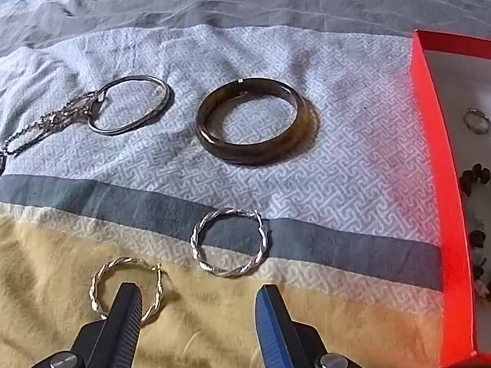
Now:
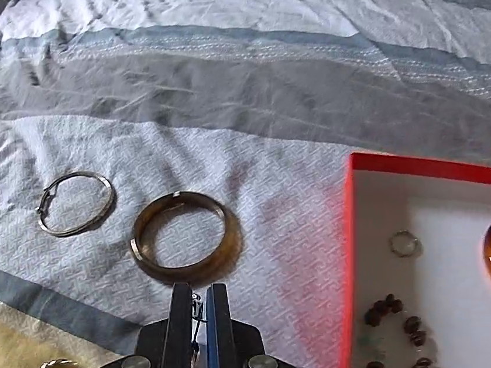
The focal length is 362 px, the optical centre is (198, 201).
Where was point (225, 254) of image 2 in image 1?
[302, 130]
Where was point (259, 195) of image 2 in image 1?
[327, 78]
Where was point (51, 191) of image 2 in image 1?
[100, 96]
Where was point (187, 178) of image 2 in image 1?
[248, 70]
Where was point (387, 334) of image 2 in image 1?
[480, 204]
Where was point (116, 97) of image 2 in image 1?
[159, 12]
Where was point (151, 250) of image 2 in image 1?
[220, 134]
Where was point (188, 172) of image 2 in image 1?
[248, 64]
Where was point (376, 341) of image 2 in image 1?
[472, 210]
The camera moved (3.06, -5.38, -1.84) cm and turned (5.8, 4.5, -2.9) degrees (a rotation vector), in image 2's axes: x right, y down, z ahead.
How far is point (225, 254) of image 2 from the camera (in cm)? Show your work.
In image 1: (302, 130)
Lens distortion: small
Corrected for the turn = (302, 130) rotated by (-5.8, -4.5, 2.9) degrees = (273, 173)
Disparity in y = 173 - 254 = -81 px
Pixels from centre = 173 - 201 = -28 px
Depth = (focal length * move down - pixels from centre * move ahead) / disparity = (362 * (-5.38) - (-28) * (-1.84)) / (-81) = (-1947.56 - 51.52) / (-81) = -1999.08 / (-81) = 24.7 cm
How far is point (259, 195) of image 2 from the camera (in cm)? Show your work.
In image 1: (327, 78)
Lens distortion: too large to triangulate
Depth: about 26.7 cm
